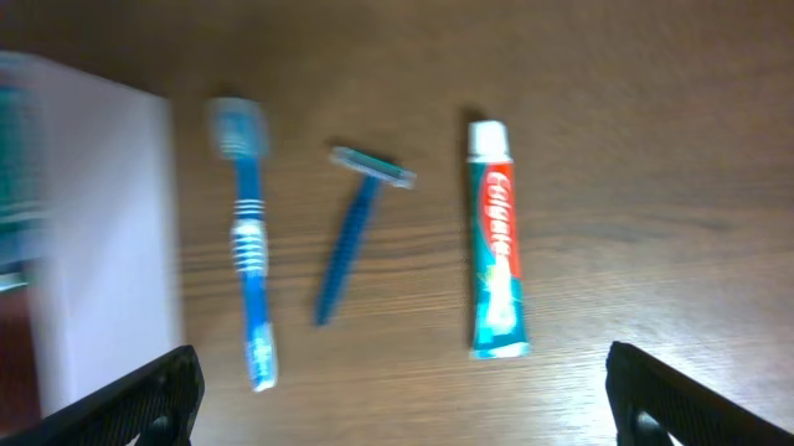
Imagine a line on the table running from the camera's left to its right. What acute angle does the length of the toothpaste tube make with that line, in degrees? 87
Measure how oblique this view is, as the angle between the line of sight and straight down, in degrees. 7
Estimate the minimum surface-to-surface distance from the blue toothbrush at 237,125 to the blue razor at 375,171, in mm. 29
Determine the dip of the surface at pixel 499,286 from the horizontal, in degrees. 7
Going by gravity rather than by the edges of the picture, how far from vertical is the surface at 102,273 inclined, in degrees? 2
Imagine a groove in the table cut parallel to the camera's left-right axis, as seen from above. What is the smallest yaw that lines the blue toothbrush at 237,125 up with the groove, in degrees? 82
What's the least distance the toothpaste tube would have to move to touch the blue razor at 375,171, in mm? 34
